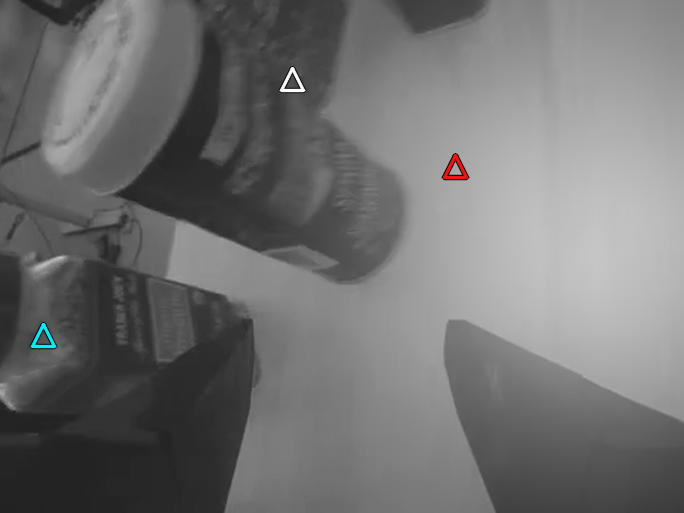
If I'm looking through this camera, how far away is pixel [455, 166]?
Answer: ~16.0 centimeters.
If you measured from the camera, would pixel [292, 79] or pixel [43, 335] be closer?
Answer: Pixel [43, 335].
